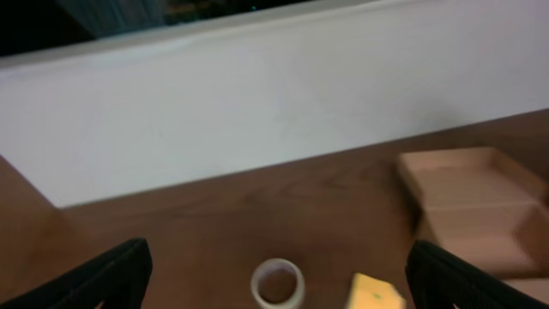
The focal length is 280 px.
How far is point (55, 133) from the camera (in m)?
0.609
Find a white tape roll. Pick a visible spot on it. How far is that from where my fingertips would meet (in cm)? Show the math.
Where the fingertips would meet: at (273, 253), depth ≈ 9.5 cm
White tape roll: at (275, 264), depth ≈ 53.9 cm
Ahead = object depth − fingertip depth = 53.9 − 9.5 = 44.4 cm
Right of the fingertips ≈ -0.1 cm
Down from the fingertips ≈ 17.9 cm
Straight-line distance = √(ahead² + right² + down²) = √(44.4² + (-0.1)² + 17.9²) = 47.9 cm
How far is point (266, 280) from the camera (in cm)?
53.5
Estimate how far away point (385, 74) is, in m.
0.644
